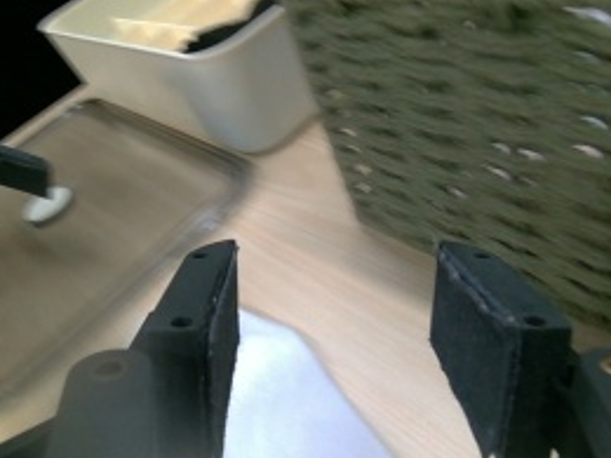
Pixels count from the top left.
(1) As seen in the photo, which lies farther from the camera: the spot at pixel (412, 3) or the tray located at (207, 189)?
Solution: The tray located at (207, 189).
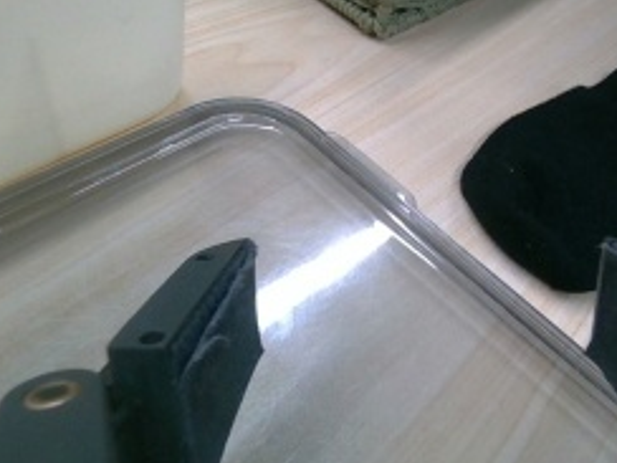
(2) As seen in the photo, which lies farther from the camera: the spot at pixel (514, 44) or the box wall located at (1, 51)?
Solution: The spot at pixel (514, 44).
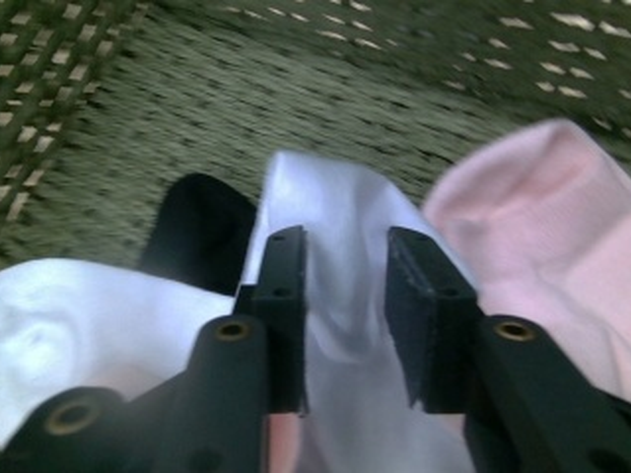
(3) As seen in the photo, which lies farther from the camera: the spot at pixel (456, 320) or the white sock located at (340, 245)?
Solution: The white sock located at (340, 245).
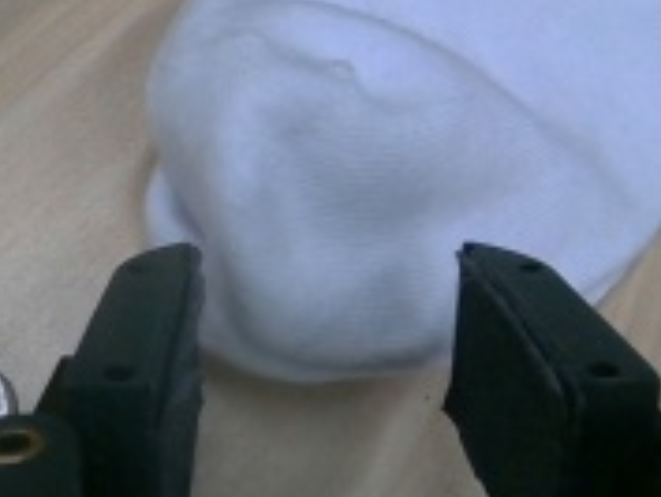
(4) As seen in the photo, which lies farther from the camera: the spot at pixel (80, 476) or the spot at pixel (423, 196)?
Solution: The spot at pixel (423, 196).
